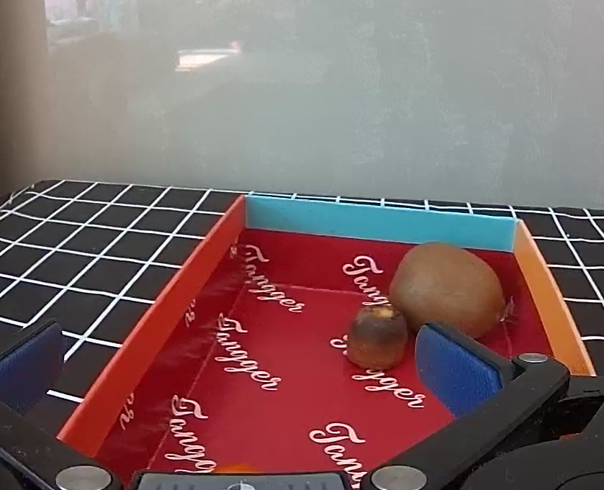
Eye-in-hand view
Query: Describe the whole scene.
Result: A shallow open box with a red interior, printed with white script lettering, holds a brown kiwi and a smaller dark brown round item. The box sits on a black surface with white grid lines in front of a plain grey backdrop. Two black gripper fingers with blue pads reach in from the bottom corners.
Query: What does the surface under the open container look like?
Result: It is black with a grid of white lines.
Query: Please give distance of the red-lined box at 163,332 from the brown kiwi at 448,288.
Result: 0.142 m.
Query: Compute the norm of the vector from the point at 362,242 to the small dark brown fruit at 377,335.
Result: 0.077 m.
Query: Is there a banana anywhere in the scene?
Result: No, there is no banana in view.
